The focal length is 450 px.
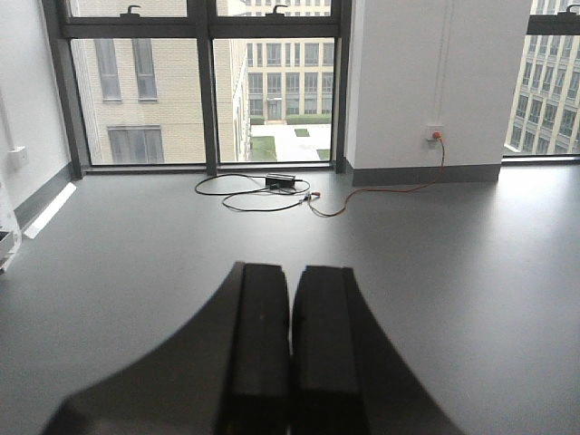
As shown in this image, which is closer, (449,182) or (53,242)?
(53,242)

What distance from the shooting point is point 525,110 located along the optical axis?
286.9 centimetres

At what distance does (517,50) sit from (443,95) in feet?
1.491

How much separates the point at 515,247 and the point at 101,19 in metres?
2.403

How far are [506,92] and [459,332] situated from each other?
1.632m

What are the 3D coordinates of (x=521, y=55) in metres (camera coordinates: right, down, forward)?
(1.328, -0.780, 2.477)

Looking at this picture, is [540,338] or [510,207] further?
[510,207]

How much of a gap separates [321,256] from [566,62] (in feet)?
7.006

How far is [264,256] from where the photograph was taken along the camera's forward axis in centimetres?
188.5

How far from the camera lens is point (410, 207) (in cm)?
235.8

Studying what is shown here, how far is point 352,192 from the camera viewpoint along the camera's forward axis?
253.3cm

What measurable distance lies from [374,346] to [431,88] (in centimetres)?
259.5

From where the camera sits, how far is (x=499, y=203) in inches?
94.23

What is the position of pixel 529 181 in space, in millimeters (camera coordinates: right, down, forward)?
(1488, -95, 2685)

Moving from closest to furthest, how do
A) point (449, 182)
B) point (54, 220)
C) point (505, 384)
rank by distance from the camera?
1. point (505, 384)
2. point (54, 220)
3. point (449, 182)

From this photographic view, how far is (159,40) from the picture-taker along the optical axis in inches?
101.84

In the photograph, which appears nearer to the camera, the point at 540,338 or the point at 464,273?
the point at 540,338

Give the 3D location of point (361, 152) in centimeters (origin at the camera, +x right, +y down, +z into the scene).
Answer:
(46.6, -25.7, 255.4)

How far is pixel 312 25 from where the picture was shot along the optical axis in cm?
258.5

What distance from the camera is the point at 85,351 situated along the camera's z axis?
1367 mm

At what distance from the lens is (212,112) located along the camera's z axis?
2.691 metres

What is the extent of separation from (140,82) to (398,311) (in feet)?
6.485

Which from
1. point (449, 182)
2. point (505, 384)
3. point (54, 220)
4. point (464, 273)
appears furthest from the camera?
point (449, 182)
